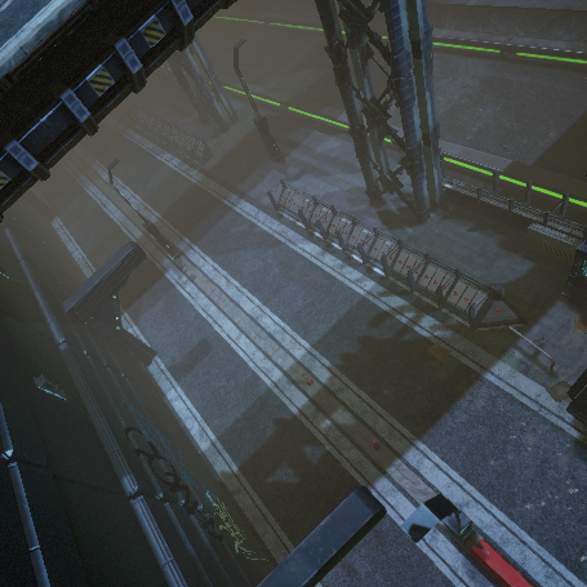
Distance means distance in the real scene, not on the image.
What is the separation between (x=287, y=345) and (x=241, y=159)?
42.5 feet

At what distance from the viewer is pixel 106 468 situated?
8360mm

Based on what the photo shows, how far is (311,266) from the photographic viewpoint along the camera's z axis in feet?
59.5

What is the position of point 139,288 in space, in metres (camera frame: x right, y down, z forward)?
(-8.27, -0.23, 21.50)

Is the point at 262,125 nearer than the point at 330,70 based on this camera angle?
Yes

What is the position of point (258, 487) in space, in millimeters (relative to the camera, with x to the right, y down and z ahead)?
(-1212, 6634, 13420)

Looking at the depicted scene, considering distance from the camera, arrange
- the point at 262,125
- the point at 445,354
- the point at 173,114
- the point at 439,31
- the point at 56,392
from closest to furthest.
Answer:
the point at 56,392, the point at 445,354, the point at 262,125, the point at 439,31, the point at 173,114

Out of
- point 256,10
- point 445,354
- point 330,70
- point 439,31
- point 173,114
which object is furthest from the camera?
point 256,10

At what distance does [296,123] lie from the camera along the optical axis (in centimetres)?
2584

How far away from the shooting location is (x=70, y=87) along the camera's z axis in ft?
25.0

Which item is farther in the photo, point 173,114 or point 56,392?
point 173,114

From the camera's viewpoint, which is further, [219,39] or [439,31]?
[219,39]

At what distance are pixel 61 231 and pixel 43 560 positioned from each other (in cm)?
2778

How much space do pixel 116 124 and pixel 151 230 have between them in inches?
746

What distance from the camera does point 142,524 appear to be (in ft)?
25.7

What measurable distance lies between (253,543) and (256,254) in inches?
484

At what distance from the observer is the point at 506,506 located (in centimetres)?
1106

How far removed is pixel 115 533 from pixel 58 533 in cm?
169

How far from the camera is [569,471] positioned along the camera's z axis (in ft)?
36.4

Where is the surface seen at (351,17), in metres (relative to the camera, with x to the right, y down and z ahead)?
(1.51, -7.57, 12.62)

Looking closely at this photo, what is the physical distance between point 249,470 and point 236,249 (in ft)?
35.0

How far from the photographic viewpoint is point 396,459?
12538 millimetres

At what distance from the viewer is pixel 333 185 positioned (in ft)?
67.1
